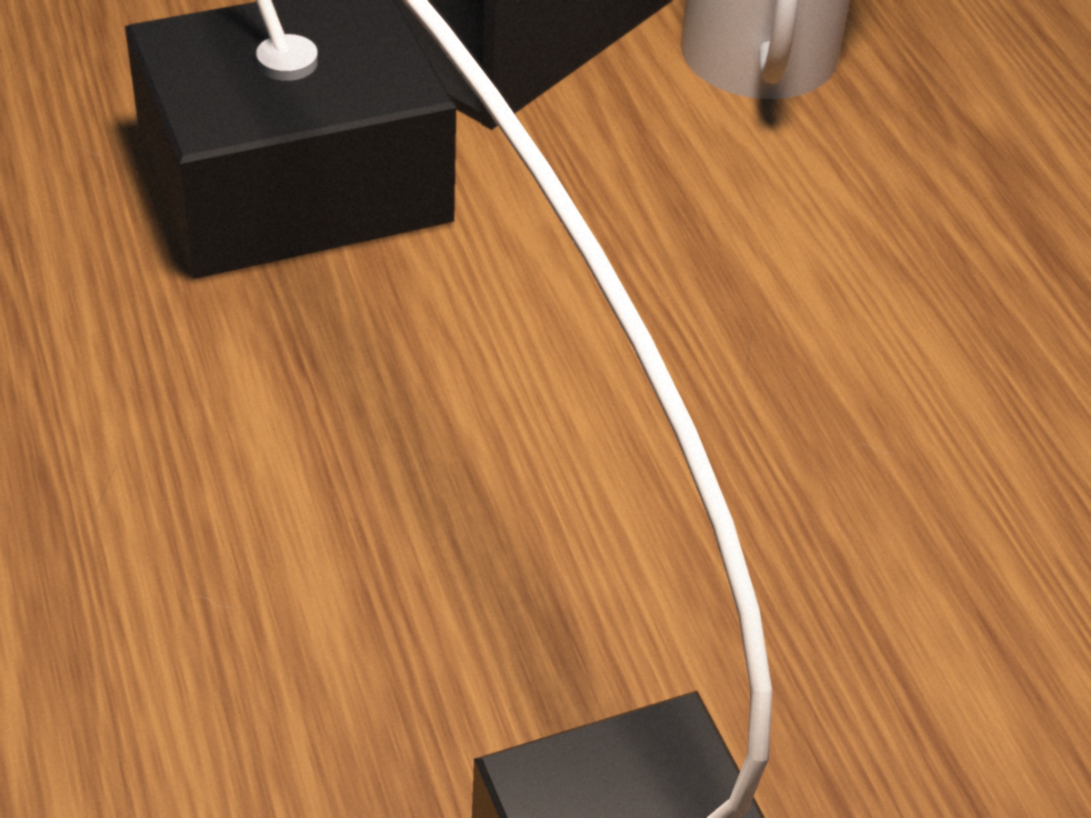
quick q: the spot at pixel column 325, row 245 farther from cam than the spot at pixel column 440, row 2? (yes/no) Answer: No
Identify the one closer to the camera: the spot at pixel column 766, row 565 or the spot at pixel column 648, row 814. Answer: spot at pixel column 648, row 814
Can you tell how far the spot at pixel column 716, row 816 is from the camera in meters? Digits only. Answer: 0.533
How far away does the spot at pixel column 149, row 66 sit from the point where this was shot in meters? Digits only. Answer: 0.781
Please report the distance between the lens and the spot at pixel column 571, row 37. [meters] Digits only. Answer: 0.883
